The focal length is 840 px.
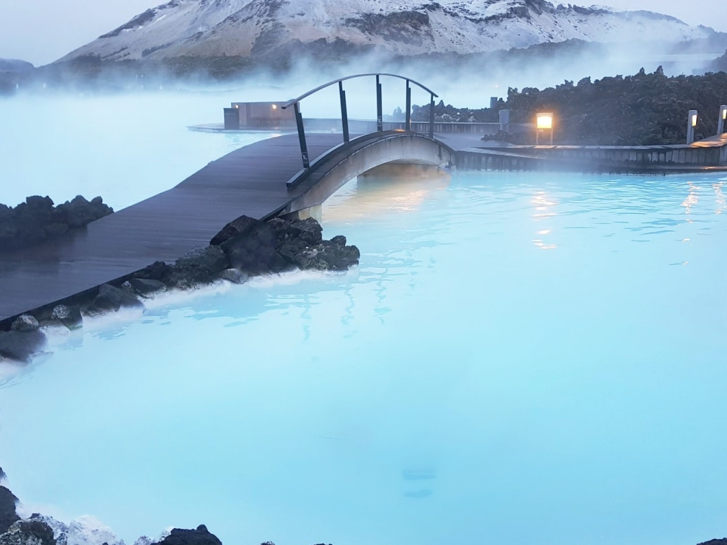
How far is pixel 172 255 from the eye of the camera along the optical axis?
8.41 m

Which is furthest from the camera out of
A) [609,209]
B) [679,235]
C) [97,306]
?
[609,209]

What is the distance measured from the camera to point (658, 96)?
2209 centimetres

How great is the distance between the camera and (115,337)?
6.97 meters

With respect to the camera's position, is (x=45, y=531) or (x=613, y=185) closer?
(x=45, y=531)

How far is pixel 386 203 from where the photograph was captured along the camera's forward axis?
47.2 feet

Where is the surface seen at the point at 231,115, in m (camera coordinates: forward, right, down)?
(31.10, -4.81, -5.78)

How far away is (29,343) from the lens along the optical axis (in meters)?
6.29

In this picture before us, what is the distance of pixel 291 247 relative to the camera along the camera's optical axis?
30.5 feet

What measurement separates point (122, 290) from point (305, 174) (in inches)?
162

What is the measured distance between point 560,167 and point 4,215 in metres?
12.7

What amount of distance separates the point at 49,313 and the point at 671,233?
27.8 feet

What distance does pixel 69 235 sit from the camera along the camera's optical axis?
915 cm

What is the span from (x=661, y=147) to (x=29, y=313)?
15.2m

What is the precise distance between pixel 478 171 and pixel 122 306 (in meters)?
12.1

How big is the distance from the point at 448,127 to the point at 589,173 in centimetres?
867

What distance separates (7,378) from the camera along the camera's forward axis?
602cm

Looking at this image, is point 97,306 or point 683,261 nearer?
point 97,306

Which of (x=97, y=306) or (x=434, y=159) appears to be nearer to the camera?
(x=97, y=306)

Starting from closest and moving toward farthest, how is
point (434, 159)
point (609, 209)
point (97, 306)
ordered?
1. point (97, 306)
2. point (609, 209)
3. point (434, 159)

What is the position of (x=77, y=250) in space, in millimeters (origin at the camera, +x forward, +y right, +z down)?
(8529, -2840, -218)

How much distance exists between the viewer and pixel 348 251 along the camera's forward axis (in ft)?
30.9

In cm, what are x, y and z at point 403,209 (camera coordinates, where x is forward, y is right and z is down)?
(1372, 65, -103)
